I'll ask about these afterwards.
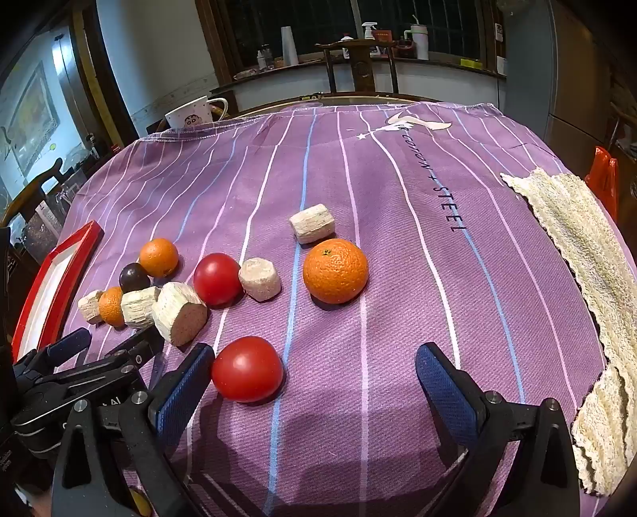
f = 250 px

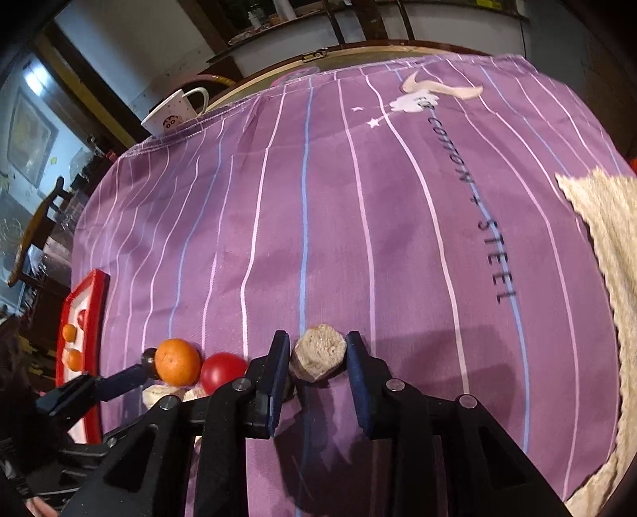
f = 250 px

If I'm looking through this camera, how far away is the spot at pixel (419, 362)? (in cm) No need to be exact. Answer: Close to 11 centimetres.
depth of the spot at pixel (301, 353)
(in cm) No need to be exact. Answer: Looks like 11 centimetres.
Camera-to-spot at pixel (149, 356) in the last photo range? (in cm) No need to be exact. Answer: It's about 15 centimetres away.
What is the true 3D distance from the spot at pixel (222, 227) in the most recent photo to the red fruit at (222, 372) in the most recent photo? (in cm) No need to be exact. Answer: About 13 centimetres apart.
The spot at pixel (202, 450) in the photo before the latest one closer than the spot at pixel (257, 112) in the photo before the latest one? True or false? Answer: True
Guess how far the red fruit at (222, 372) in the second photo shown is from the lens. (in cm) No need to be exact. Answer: Approximately 12 centimetres.
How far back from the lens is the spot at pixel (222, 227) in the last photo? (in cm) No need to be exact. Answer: Depth: 21 centimetres.
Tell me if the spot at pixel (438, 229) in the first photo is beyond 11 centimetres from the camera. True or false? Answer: True
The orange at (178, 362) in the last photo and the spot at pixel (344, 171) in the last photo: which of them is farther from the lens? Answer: Probably the spot at pixel (344, 171) in the last photo.
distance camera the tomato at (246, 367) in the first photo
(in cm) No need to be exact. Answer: Its depth is about 10 centimetres.
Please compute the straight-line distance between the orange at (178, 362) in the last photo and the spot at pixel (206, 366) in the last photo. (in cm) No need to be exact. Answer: 3 centimetres
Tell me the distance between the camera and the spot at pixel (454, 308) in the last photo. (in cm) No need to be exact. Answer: Around 11 centimetres.
